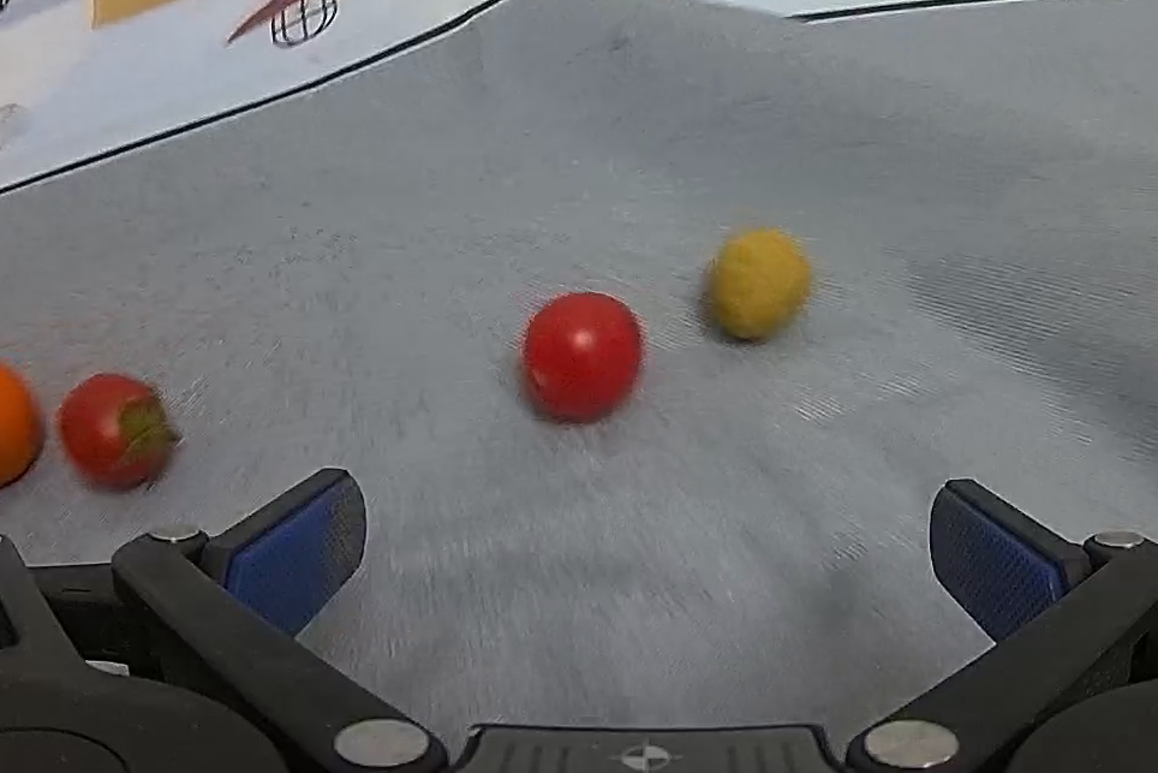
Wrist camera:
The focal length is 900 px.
Any idea how wide the yellowish fruit @ (760, 275) is, in centimeters?
Answer:
2.4 cm.
